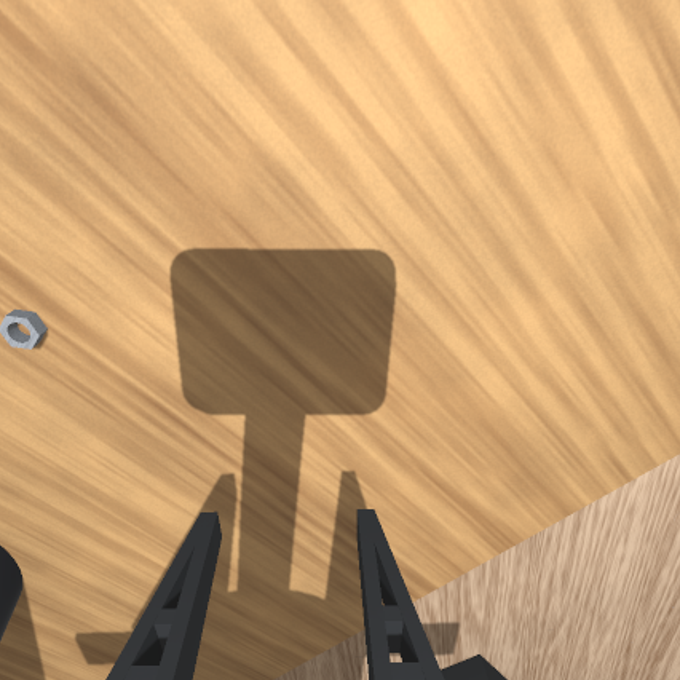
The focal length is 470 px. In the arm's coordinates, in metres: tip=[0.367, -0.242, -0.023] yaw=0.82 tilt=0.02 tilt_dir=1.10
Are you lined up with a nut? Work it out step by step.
Nut: at (16, 334)
Spot straight below the gripper: (292, 429)
Gap right in the picture ≈ -0.077 m
Gap up in the picture ≈ 0.039 m
Picture right, in the arm's axes = (cos(yaw), sin(yaw)) = (cos(0.82), sin(0.82)) = (0.682, 0.731)
Picture up, in the arm's axes = (-sin(yaw), cos(yaw)) = (-0.731, 0.682)
Move = gap right × picture right + gap up × picture up = -0.077 × (0.682, 0.731) + 0.039 × (-0.731, 0.682) = (-0.081, -0.030) m
Target = tip + move = (0.367, -0.242) + (-0.081, -0.030) = (0.286, -0.272) m
Length of the move = √((-0.081)² + (-0.030)²) = 0.086 m
Lined up (within 0.02 m)? 0.086 ≥ 0.02, so no
